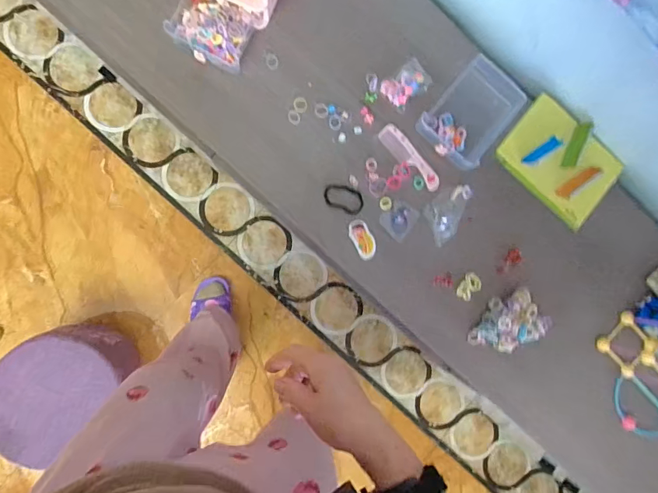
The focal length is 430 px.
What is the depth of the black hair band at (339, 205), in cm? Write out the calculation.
Opposite edges: (323, 190), (363, 206)
Actual span ≈ 7.4 cm
Span in pixels = √((363 − 323)² + (206 − 190)²) = 43 px
Distance = focal length × actual span ÷ span in pixels = 430 × 7.4 ÷ 43 = 74.0 cm
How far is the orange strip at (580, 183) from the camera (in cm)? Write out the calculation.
Opposite edges: (558, 196), (596, 166)
Actual span ≈ 8.8 cm
Span in pixels = √((596 − 558)² + (196 − 166)²) = 48 px
Distance = focal length × actual span ÷ span in pixels = 430 × 8.8 ÷ 48 = 78.8 cm
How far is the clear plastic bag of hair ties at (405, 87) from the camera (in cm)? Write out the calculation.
Opposite edges: (385, 99), (423, 68)
Actual span ≈ 8.5 cm
Span in pixels = √((423 − 385)² + (99 − 68)²) = 49 px
Distance = focal length × actual span ÷ span in pixels = 430 × 8.5 ÷ 49 = 74.6 cm
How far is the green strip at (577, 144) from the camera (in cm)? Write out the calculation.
Opposite edges: (587, 121), (565, 167)
Actual span ≈ 9.4 cm
Span in pixels = √((587 − 565)² + (167 − 121)²) = 51 px
Distance = focal length × actual span ÷ span in pixels = 430 × 9.4 ÷ 51 = 79.3 cm
